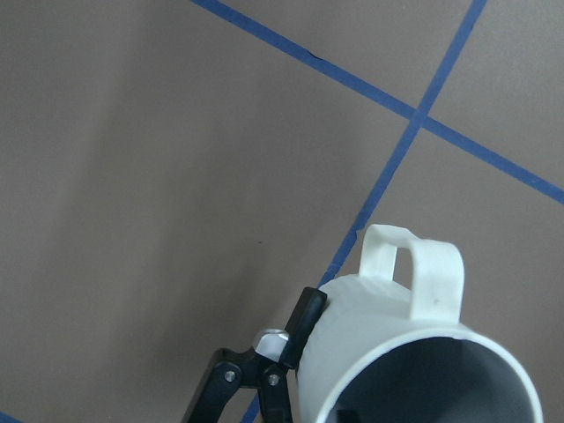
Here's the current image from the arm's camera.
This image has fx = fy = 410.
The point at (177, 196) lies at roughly three hundred thirty-three millimetres from the camera.
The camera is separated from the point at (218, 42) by three hundred nineteen millimetres.
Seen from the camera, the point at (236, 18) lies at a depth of three hundred seventeen millimetres.
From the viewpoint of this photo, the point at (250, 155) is three hundred thirty millimetres away.
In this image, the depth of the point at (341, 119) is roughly three hundred twenty-six millimetres.
